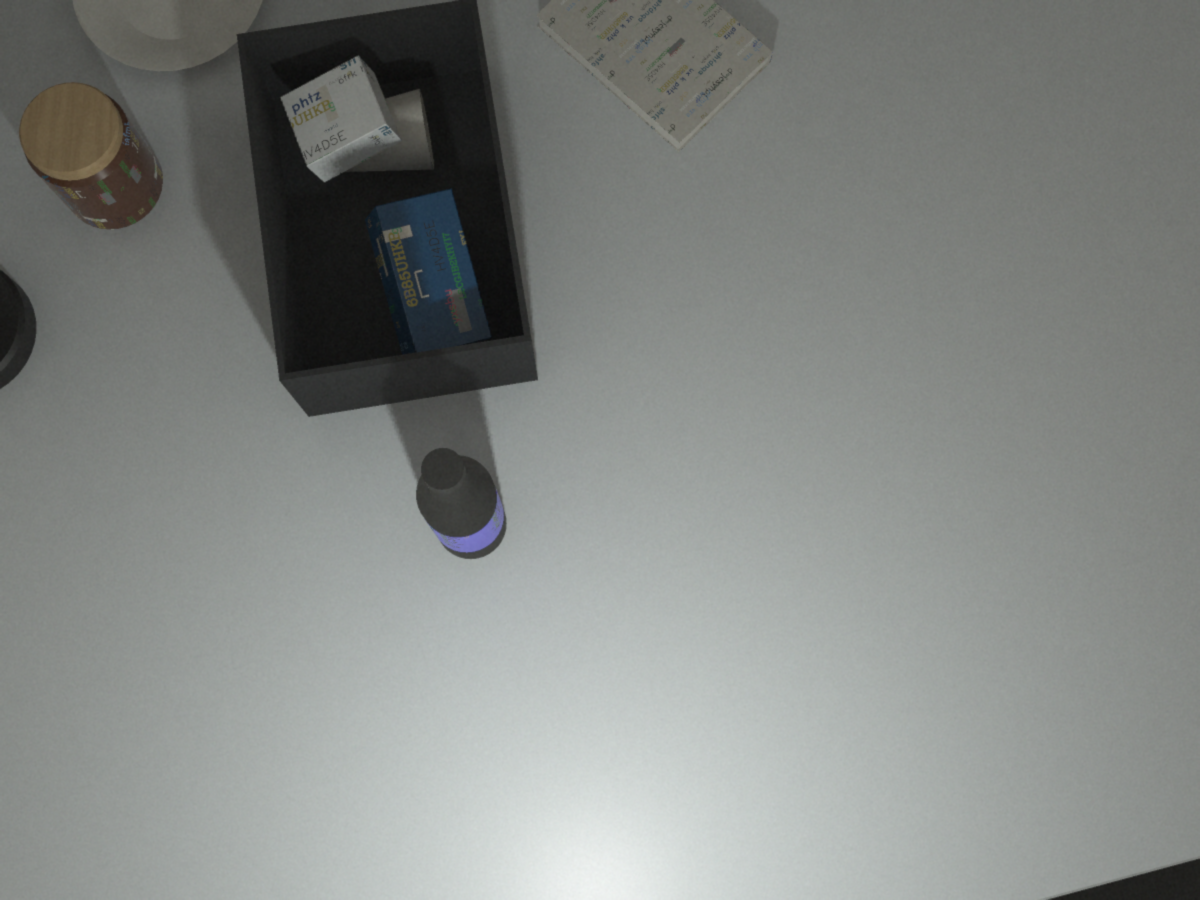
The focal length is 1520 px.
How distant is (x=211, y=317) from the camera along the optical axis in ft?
4.34

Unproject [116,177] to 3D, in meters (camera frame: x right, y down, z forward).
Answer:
(-0.400, -0.226, 1.255)

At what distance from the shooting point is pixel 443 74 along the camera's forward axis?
1.37 meters

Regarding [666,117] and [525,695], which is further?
[666,117]

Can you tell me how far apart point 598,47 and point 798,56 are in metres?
0.18

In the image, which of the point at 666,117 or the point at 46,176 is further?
the point at 666,117

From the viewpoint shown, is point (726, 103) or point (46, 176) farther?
point (726, 103)

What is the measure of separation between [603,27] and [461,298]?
12.04 inches

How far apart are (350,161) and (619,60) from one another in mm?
263

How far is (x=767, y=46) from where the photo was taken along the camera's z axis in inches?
54.19

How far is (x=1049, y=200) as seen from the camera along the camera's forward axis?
4.407 ft

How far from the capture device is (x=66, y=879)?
1.22 meters

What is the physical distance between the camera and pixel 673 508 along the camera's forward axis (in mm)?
1285

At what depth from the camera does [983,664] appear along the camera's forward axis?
125.6 cm

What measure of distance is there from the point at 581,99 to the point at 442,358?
0.31 meters

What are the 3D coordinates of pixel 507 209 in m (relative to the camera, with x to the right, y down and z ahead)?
(-0.074, -0.193, 1.216)

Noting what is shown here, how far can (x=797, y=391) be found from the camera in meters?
1.31
